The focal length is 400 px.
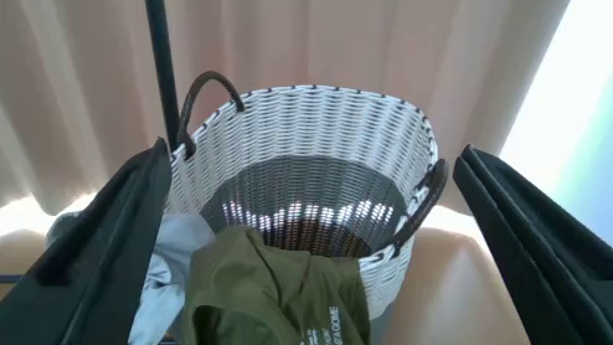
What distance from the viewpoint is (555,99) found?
802mm

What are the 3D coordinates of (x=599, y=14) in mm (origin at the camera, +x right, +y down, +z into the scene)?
(502, -272, 705)

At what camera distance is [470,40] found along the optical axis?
84.4cm

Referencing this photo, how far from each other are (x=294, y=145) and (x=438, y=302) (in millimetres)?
464

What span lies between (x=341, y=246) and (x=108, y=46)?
1.912ft

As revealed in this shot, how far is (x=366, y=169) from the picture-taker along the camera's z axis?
2.397ft

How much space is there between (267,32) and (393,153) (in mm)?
327

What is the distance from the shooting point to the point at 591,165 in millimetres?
735

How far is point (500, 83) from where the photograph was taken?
0.892 m

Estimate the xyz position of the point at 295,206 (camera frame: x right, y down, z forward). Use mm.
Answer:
(-22, 69, 802)

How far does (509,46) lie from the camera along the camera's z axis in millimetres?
845

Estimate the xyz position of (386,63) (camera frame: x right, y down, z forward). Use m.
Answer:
(0.166, -0.227, 0.848)

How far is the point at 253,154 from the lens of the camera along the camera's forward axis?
70.7cm

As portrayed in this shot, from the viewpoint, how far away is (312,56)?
0.798 meters

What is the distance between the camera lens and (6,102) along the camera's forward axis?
29.11 inches

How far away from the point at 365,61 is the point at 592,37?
0.397 meters

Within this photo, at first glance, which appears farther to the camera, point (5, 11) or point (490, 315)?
point (490, 315)

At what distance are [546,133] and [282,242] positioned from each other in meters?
0.579

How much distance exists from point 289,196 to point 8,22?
0.586 meters

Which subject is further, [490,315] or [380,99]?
[490,315]
